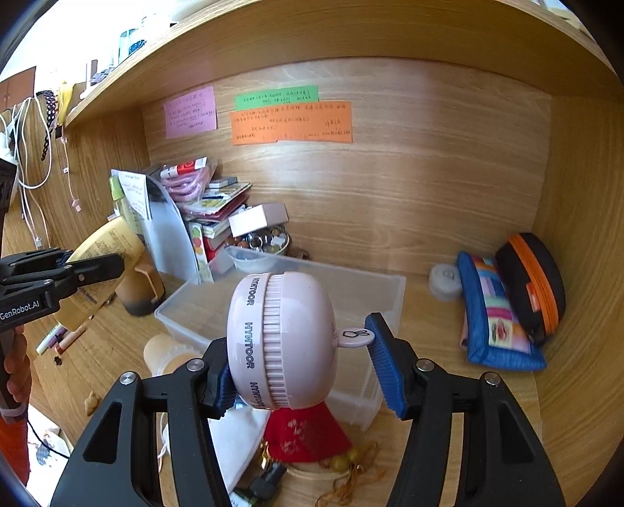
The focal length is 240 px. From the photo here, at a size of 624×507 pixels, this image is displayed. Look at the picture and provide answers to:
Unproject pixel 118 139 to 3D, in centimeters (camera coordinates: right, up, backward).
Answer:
(-40.9, 25.8, -34.8)

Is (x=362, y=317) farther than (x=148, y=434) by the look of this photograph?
Yes

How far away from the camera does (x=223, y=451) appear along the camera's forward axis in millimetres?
135

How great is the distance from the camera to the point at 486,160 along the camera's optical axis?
9.92 inches

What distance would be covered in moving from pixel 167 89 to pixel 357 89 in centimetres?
31.5

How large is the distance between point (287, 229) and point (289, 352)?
1.209 feet

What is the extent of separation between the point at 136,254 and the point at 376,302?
271 mm

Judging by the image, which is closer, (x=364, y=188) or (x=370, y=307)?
(x=370, y=307)

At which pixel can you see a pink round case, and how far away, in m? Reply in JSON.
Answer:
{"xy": [281, 339], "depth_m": 0.076}

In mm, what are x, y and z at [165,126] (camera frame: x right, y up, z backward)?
(-304, 282, -389)

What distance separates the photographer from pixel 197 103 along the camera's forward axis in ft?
1.13

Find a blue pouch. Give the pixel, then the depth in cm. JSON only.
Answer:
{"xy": [495, 320], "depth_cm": 20.8}

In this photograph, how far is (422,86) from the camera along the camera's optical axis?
0.767 ft

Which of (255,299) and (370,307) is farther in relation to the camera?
(370,307)

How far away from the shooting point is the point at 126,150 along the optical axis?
37.9 centimetres

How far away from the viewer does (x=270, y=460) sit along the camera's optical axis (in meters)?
0.15

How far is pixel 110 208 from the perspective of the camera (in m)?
0.37

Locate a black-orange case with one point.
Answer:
(534, 285)

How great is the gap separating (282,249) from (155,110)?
0.42 meters

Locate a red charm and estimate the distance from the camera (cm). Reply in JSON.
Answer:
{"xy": [308, 433], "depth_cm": 15.6}

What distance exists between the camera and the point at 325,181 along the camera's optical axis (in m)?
0.36
